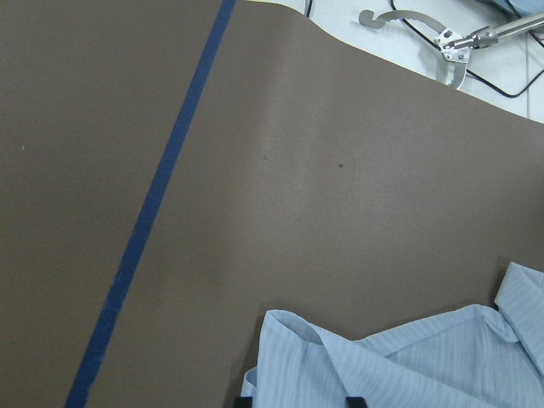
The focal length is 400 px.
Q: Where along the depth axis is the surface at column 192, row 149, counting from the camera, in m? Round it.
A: 0.27
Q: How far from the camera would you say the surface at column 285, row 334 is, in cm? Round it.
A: 24
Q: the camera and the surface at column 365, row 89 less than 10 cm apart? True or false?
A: false
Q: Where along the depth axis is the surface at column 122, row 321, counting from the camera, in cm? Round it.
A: 23
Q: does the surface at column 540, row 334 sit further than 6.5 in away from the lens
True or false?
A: true
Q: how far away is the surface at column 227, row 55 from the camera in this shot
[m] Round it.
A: 0.30
